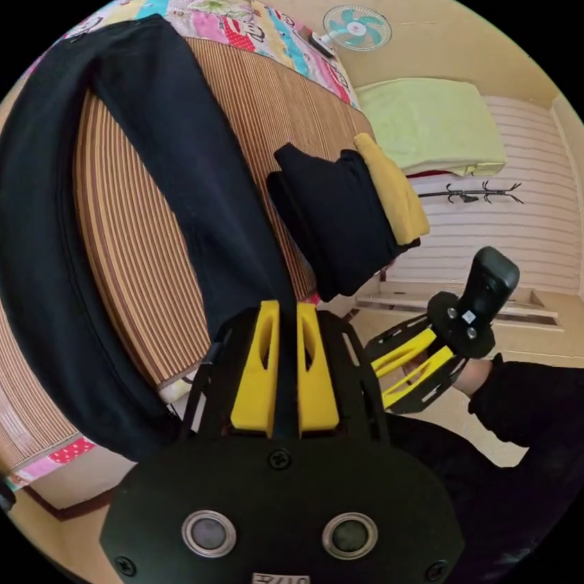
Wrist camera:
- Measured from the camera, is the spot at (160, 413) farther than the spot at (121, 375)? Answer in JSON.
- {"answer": true}
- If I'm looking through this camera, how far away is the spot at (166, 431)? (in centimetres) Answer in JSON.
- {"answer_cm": 25.7}
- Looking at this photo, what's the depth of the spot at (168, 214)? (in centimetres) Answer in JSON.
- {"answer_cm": 25.6}
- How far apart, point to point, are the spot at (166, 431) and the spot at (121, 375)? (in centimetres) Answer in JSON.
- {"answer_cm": 14.2}
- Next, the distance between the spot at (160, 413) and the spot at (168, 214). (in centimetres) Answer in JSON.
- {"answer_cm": 34.3}
